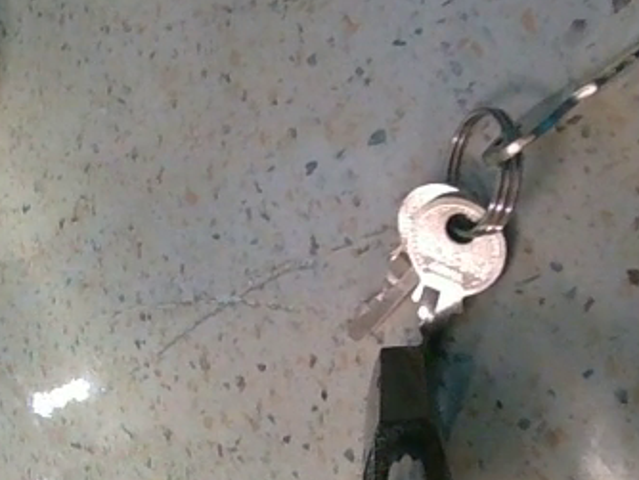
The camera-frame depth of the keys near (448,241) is 119 millimetres.
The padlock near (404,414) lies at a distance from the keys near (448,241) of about 31 millimetres.
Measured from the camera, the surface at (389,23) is 134 millimetres away.
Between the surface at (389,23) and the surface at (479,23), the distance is 20 millimetres.
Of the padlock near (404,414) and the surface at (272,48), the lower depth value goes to the padlock near (404,414).
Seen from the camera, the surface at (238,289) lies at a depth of 171 millimetres.
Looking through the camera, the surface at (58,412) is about 246 millimetres away.
